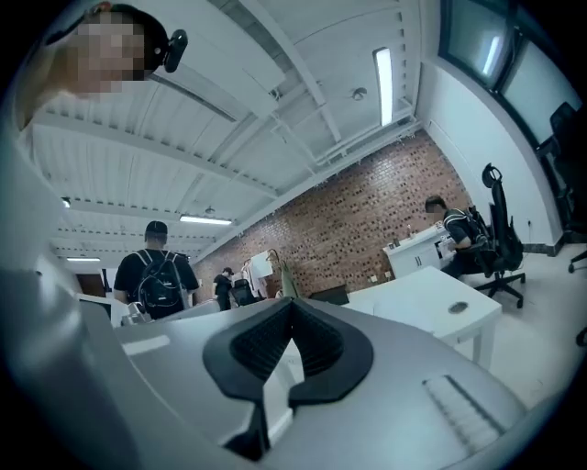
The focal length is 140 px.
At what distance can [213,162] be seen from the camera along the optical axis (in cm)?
185.2

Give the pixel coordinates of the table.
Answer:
(430, 302)

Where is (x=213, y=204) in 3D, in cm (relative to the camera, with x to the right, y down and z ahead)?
(-181.1, -61.8, 285.1)

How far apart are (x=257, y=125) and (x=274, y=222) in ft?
6.89

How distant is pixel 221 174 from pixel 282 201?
4.919 ft

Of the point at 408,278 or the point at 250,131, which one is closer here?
the point at 408,278

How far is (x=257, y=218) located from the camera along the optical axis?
355.2cm

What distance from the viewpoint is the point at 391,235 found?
1.99 m

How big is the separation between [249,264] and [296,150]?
245.6 cm

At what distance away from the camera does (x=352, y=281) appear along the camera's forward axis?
2282mm

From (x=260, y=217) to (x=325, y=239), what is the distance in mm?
1801

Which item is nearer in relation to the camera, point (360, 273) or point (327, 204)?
point (360, 273)

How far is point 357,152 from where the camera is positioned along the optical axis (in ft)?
7.33

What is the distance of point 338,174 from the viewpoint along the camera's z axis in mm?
2507

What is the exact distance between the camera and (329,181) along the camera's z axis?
2.60 meters

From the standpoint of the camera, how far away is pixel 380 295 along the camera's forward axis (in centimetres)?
60.2

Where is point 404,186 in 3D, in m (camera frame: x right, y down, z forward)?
(1.873, -0.749, 1.884)

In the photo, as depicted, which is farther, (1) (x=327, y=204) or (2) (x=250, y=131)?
(1) (x=327, y=204)
